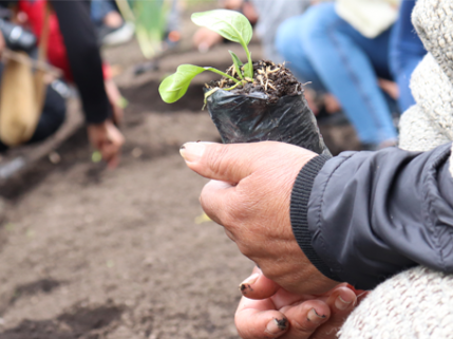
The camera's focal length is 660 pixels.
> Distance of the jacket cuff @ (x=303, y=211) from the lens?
48.7 centimeters.
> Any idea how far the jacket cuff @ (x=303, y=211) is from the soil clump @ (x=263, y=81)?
About 12.2 centimeters.
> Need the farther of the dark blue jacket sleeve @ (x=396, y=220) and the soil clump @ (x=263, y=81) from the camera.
The soil clump is the more distant one.
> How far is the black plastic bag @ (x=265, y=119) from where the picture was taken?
Looks like 54.9 centimeters.
